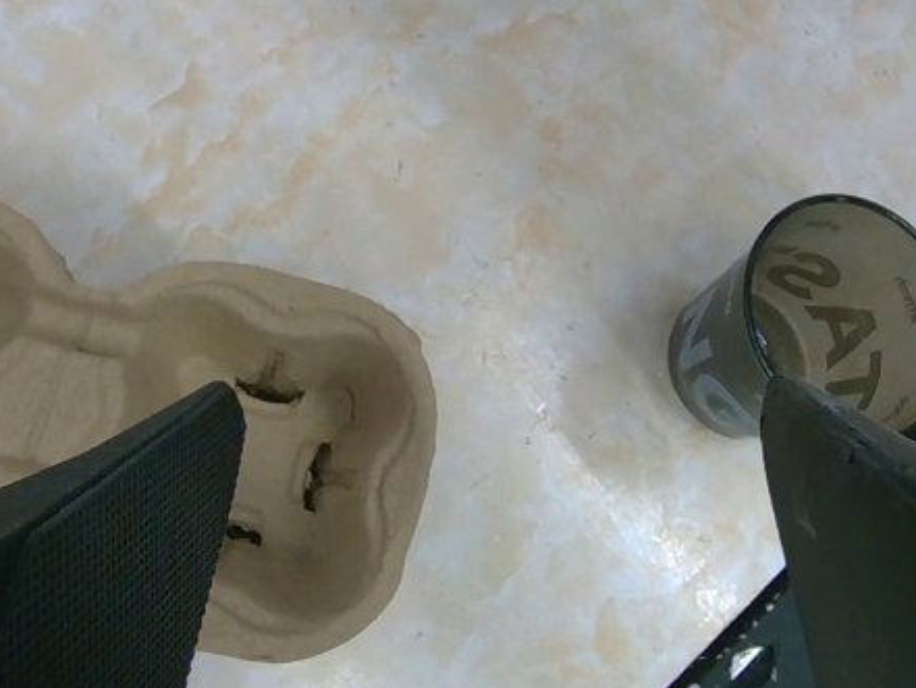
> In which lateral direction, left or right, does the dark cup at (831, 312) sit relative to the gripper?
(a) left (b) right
(b) right
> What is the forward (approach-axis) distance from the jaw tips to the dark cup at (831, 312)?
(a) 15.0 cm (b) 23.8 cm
(a) 15.0 cm
